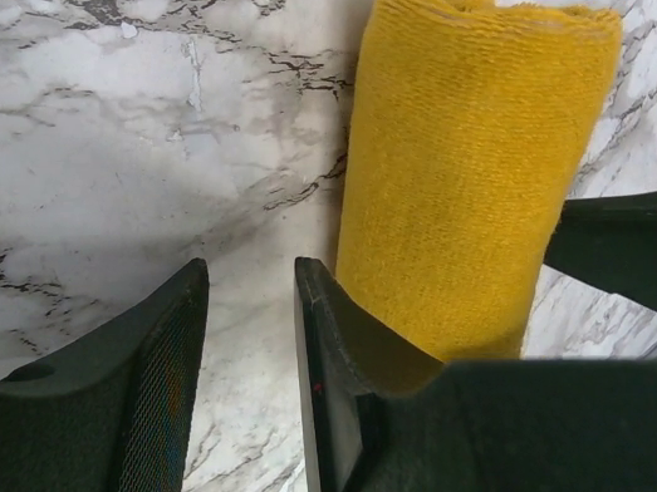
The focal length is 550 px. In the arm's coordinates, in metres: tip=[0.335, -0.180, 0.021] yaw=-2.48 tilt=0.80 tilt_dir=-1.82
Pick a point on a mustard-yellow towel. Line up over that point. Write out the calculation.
Mustard-yellow towel: at (484, 78)
Going straight down, the gripper lands at: (228, 254)
Offset right in the picture ~ 0.038 m
Offset up in the picture ~ 0.053 m
Picture right, in the arm's axes = (cos(yaw), sin(yaw)) = (cos(-2.48), sin(-2.48)) = (-0.789, -0.614)
Picture up, in the arm's axes = (-sin(yaw), cos(yaw)) = (0.614, -0.789)
Move = offset right * picture right + offset up * picture up = 0.038 * (-0.789, -0.614) + 0.053 * (0.614, -0.789) = (0.003, -0.065) m
Goal = tip + move = (0.335, -0.180) + (0.003, -0.065) = (0.338, -0.245) m
Distance to move = sqrt(0.003**2 + (-0.065)**2) = 0.065 m
Already lined up (within 0.02 m)? 0.065 >= 0.02, so no
